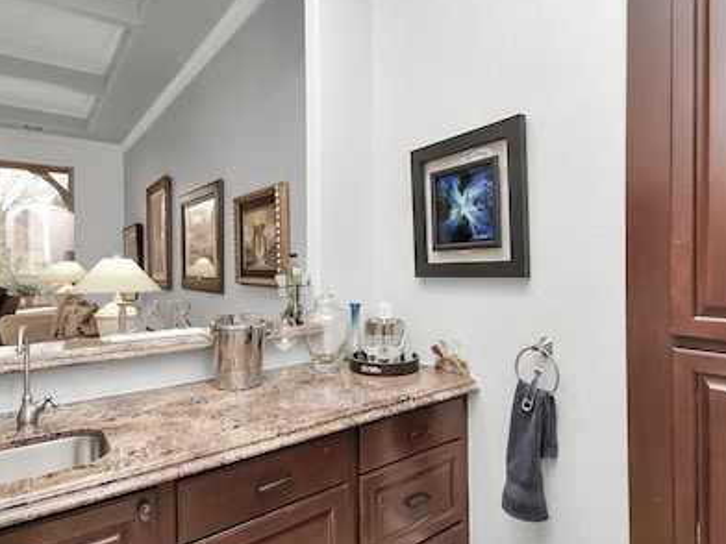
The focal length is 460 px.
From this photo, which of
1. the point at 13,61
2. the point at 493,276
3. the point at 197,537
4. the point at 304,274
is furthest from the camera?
the point at 13,61

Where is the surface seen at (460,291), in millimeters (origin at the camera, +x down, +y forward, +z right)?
(74, 1800, 382)

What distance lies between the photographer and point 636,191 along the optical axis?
1230 mm

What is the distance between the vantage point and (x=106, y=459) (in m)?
1.04

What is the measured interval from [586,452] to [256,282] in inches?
61.8

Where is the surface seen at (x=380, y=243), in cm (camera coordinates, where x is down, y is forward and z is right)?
(-14, 213, 8)

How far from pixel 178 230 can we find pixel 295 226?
2.56 ft

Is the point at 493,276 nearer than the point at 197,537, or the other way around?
the point at 197,537

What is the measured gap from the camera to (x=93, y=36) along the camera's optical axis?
100 inches

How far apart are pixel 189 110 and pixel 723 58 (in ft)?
8.21

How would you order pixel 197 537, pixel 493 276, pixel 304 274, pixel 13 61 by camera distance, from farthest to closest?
pixel 13 61 → pixel 304 274 → pixel 493 276 → pixel 197 537

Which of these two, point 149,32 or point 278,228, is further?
point 149,32

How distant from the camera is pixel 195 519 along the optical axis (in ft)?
3.57

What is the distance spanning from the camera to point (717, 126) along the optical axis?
107cm

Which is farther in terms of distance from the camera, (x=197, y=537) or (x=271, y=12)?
(x=271, y=12)

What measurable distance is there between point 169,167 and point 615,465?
2.48 metres

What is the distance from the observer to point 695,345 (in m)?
1.13

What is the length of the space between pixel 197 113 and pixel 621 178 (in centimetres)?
226

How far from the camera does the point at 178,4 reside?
248cm

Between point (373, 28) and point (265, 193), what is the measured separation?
92 cm

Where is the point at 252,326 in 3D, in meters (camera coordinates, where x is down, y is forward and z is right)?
(0.19, 1.60, -0.38)

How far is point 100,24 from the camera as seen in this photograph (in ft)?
8.22

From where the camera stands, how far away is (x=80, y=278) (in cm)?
205
